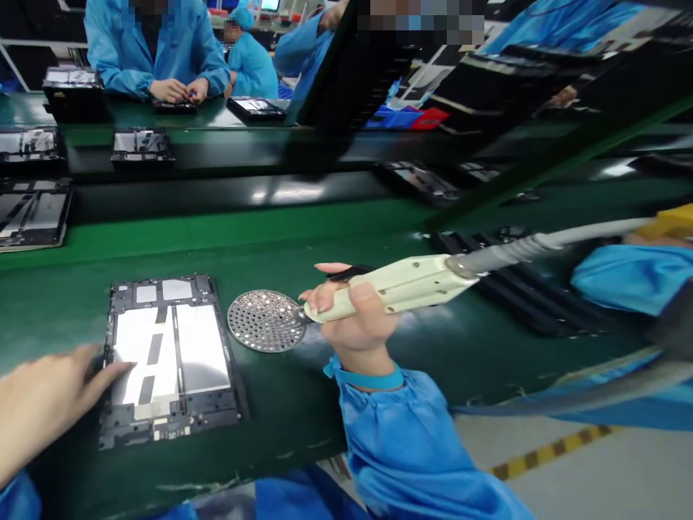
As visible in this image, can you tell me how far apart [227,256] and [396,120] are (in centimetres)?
108.2

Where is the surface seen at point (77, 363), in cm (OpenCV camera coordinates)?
(-21.4, 12.6, 11.7)

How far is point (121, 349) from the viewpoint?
193mm

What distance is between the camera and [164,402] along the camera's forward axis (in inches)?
7.51

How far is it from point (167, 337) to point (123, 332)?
2.39 inches

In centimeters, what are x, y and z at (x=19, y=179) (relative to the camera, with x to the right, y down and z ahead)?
(-61.7, -23.5, 21.3)

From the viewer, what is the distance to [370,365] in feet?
0.860

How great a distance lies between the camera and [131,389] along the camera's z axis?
0.180 meters

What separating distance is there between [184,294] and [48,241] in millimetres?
278

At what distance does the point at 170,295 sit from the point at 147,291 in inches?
1.41

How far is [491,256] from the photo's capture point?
0.186 meters

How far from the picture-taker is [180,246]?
34.8 cm

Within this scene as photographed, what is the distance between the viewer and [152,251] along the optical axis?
31.0 centimetres

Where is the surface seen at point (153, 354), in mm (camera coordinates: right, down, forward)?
(-210, 159, 209)

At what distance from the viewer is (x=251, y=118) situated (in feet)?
2.604

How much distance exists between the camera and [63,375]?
10.2 centimetres
